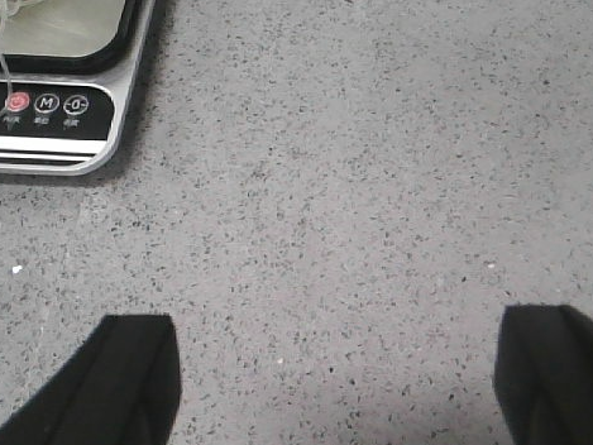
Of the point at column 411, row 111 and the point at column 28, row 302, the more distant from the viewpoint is the point at column 411, row 111.
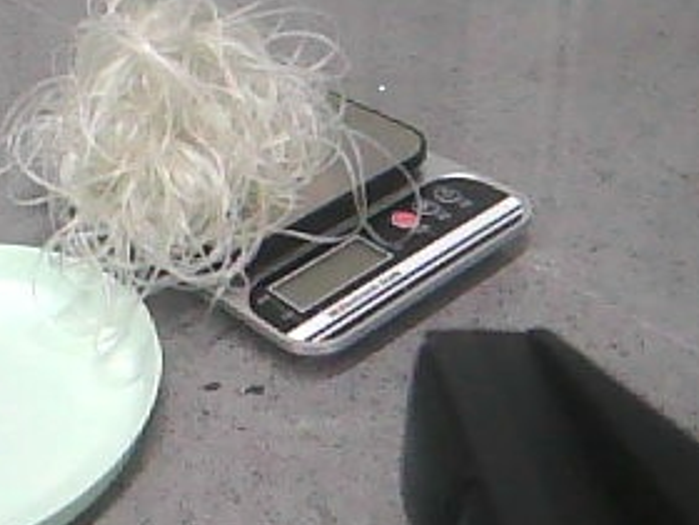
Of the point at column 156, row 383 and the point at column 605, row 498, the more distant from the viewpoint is the point at column 156, row 383.
